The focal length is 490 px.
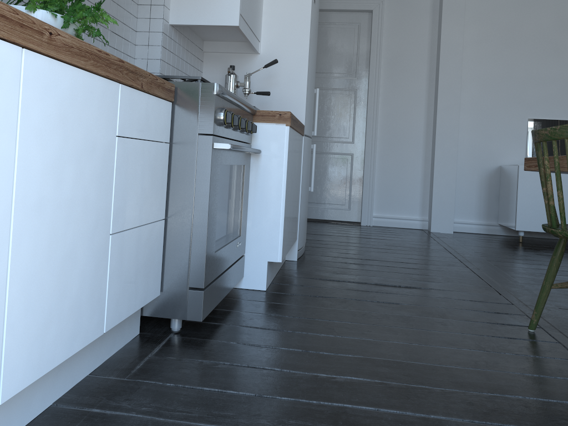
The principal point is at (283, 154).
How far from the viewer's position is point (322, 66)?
547 cm

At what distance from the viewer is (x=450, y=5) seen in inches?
199

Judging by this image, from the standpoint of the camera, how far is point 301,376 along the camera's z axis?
144cm

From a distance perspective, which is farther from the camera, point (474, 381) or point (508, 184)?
point (508, 184)

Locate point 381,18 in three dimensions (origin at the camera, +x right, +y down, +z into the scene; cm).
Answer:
(107, -149, 532)

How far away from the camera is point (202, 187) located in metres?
1.70

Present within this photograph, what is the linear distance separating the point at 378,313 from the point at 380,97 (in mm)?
3528

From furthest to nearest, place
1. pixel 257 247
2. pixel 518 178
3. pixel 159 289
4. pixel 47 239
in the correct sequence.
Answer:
1. pixel 518 178
2. pixel 257 247
3. pixel 159 289
4. pixel 47 239

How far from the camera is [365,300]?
2307mm

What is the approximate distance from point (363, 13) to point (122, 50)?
3609mm

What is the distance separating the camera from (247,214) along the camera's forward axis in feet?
7.86

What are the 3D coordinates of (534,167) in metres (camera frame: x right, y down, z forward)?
(1.13, 0.06, 2.21)

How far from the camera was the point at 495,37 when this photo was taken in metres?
5.19

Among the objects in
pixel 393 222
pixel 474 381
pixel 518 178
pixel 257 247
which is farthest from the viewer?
pixel 393 222

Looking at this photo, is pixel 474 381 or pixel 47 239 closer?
pixel 47 239

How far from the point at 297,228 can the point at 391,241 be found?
1453 millimetres

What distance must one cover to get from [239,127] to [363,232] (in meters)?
2.99

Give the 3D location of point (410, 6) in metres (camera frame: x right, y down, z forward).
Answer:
(1.38, -1.61, 5.31)

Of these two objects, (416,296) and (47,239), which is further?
(416,296)

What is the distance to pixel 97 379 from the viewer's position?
1.35 m

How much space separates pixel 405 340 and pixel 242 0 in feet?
6.07

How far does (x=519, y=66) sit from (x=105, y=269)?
16.5 feet

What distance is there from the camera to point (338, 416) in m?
1.22
